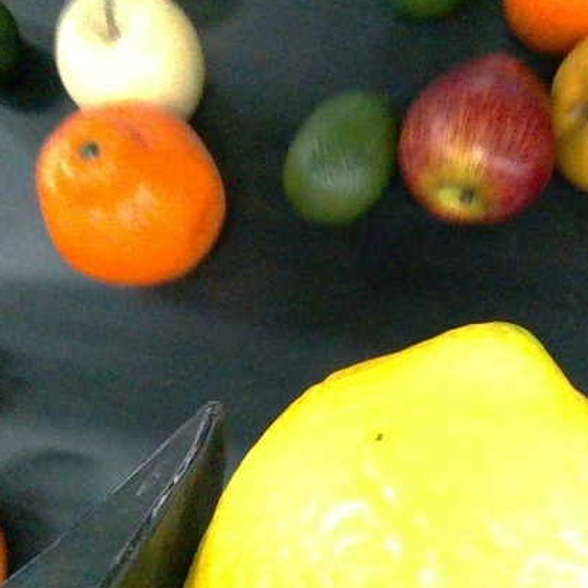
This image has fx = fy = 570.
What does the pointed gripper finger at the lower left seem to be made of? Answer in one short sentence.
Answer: It seems to be made of a hard, dark material such as plastic.
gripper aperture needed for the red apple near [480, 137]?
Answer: 7.9 cm.
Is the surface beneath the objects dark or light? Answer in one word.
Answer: Dark
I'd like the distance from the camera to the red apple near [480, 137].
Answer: 28.1 cm.
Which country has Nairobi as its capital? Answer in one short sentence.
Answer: Nairobi is the capital of Kenya.
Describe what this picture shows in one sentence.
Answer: A dark, pointed gripper finger is beside a large yellow fruit in the foreground, with an orange, a red apple, a pale yellow fruit, a green fruit and others lying on a dark surface.
